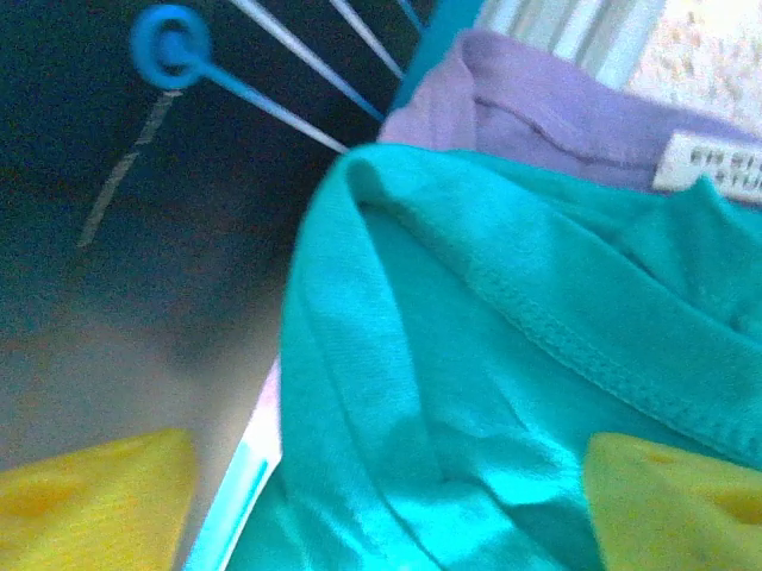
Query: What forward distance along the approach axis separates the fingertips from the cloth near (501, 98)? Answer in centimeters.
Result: Looks like 7.8 cm.
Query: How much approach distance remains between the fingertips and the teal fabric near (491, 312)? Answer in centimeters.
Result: Looks like 2.7 cm.
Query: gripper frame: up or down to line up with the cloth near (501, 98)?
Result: Go up.
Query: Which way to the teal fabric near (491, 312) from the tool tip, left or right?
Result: Going by the photo, right.
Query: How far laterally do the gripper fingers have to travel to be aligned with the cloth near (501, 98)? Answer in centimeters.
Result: Looks like 3.2 cm right.
